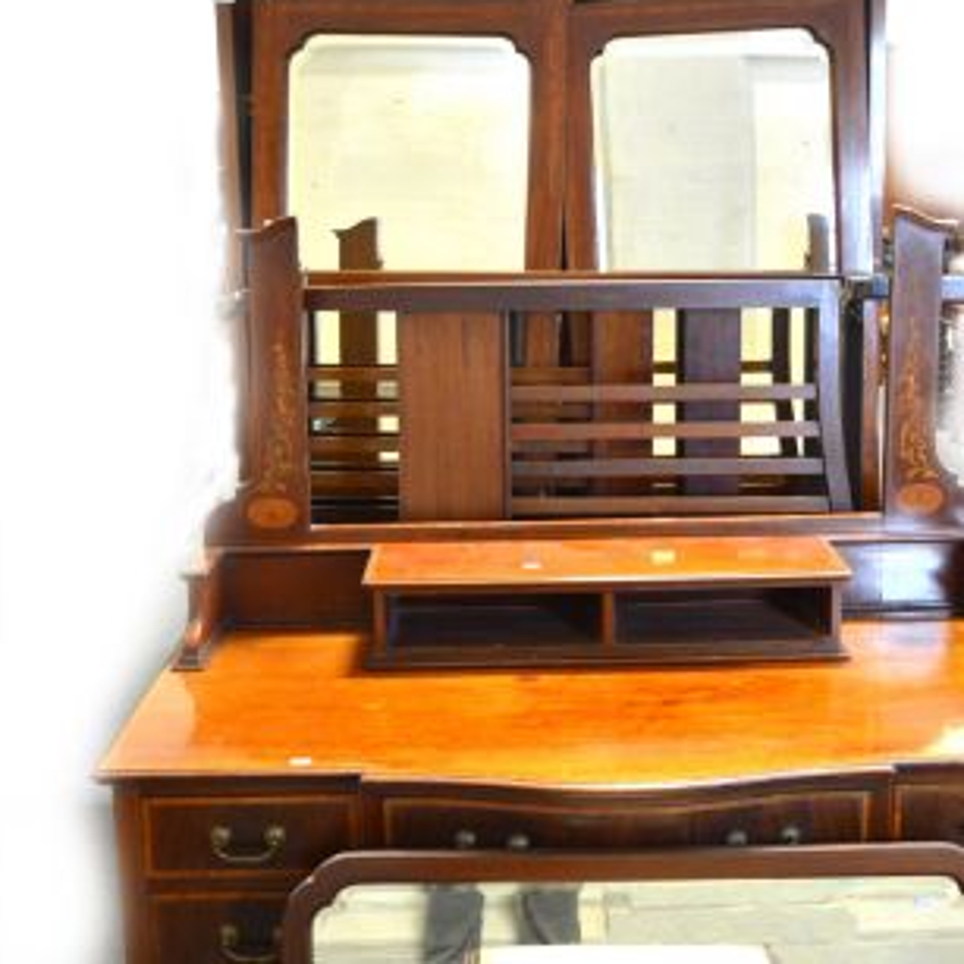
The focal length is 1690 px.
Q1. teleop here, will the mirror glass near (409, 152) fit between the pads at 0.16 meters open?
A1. no

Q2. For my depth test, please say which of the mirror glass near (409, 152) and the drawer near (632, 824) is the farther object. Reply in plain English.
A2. The mirror glass is the more distant one.

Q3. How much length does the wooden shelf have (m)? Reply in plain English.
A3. 0.61 meters.

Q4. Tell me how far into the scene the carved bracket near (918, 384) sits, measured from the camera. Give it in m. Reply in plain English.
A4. Roughly 2.33 meters.

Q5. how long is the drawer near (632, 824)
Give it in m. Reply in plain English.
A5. 0.56 meters or so.

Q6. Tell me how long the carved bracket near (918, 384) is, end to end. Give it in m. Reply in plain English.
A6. Probably 0.43 meters.

